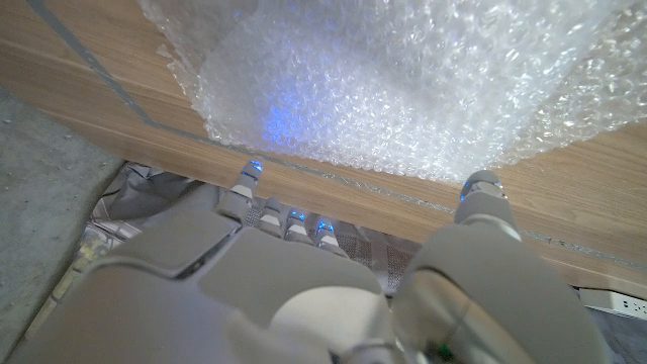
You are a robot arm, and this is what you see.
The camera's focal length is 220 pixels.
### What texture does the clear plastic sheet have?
Bumpy, with air bubbles

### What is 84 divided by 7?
12

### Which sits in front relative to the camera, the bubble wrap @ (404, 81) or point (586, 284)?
The bubble wrap @ (404, 81)

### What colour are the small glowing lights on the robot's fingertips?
Blue

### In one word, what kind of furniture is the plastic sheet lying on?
Table

